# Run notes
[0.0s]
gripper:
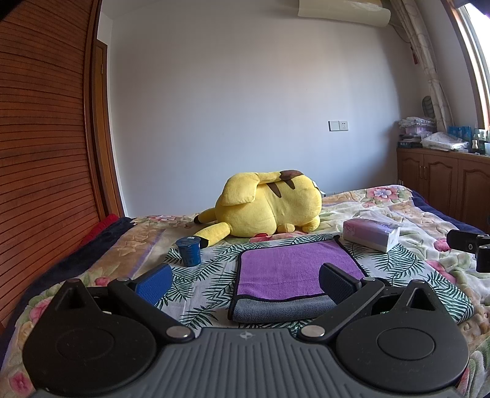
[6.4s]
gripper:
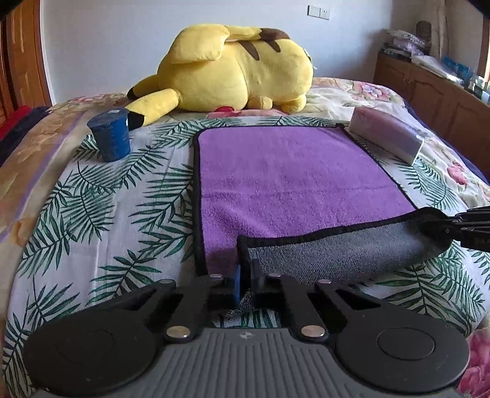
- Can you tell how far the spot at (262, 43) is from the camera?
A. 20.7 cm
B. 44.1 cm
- B
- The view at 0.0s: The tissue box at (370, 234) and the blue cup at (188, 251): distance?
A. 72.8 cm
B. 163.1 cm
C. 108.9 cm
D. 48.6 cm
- D
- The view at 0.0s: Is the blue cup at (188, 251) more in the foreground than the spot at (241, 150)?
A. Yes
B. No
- A
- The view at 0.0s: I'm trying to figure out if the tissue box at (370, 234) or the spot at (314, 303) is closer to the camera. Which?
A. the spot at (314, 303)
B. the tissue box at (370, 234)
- A
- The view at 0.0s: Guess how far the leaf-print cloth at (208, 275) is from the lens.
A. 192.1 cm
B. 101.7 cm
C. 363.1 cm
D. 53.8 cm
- D
